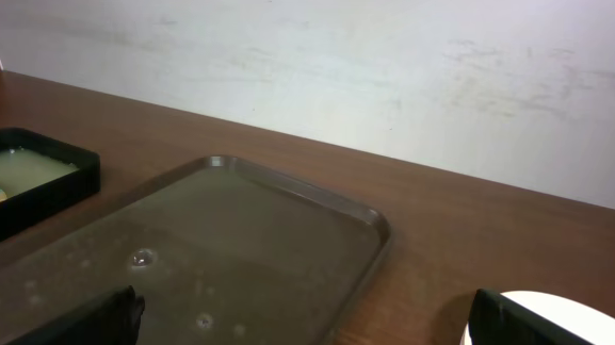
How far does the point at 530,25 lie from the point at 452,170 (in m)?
0.240

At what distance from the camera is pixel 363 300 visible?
326 millimetres

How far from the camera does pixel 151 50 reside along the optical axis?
71.6cm

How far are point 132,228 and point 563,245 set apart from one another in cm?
52.4

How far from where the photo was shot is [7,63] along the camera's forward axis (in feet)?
2.896

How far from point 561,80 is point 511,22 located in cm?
10.8

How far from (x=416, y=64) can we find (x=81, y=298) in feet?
1.745

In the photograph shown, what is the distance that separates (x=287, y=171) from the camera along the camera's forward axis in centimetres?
54.1

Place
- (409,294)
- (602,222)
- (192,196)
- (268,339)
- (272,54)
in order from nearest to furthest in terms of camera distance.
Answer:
(268,339)
(409,294)
(192,196)
(602,222)
(272,54)

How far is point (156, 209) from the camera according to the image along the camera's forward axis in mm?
420

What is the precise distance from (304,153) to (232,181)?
0.520 ft

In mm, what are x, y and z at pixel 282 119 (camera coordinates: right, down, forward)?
(-48, -103, 676)

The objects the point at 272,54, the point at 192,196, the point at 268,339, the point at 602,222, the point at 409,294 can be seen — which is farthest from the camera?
the point at 272,54

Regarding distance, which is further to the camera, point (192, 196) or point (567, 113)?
point (567, 113)

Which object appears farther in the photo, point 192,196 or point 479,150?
point 479,150

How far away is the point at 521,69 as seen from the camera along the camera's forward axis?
502 millimetres

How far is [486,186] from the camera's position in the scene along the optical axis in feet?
1.843

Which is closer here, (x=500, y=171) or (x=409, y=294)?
(x=409, y=294)

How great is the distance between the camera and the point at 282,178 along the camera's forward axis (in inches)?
19.56

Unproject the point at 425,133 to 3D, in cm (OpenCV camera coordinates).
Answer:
(20.0, -6.6, 59.0)

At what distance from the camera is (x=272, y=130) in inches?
27.27

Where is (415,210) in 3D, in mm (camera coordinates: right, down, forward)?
(148, 52, 478)

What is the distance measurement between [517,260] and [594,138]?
9.77 inches
